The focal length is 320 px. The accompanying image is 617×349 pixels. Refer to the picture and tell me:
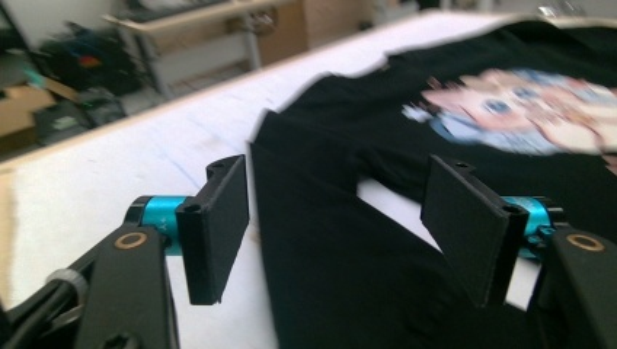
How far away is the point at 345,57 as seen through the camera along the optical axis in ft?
1.703

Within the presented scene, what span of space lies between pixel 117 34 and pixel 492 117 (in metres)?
2.693

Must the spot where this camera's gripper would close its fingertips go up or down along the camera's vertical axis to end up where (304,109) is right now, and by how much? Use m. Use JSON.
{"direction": "up", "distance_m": 0.074}

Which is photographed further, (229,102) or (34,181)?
(229,102)

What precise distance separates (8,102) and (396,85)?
7.166 feet

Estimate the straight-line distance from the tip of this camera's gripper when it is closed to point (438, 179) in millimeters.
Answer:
33

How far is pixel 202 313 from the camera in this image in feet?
0.580

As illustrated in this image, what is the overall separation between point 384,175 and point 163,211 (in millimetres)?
196

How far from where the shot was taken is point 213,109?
1.318ft

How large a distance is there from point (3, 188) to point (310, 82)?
1.185ft

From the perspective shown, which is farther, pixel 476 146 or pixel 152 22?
pixel 152 22

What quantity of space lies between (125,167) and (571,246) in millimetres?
342

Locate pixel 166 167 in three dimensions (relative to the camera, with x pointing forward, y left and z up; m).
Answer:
(0.303, 0.137, 0.006)

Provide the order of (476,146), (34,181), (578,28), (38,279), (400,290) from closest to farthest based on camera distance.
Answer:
(400,290) < (38,279) < (476,146) < (34,181) < (578,28)

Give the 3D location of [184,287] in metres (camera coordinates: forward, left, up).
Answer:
(0.192, 0.076, -0.069)

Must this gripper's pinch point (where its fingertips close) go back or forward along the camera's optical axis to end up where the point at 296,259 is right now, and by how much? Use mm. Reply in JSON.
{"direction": "forward", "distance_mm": 83}

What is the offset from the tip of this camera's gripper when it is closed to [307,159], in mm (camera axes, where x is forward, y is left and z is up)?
(161, 11, 15)

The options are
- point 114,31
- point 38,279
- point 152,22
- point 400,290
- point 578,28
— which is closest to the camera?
point 400,290

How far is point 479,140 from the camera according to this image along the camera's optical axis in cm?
28.1

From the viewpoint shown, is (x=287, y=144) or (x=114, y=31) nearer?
(x=287, y=144)

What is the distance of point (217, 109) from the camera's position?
400 mm

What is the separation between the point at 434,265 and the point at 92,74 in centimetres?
277.9

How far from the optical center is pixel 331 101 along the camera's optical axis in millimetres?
363

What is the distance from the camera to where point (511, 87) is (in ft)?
1.151

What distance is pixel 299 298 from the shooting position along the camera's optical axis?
17.5 cm

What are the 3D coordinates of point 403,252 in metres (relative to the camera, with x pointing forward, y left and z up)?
(0.192, -0.058, -0.047)

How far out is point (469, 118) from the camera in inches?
12.28
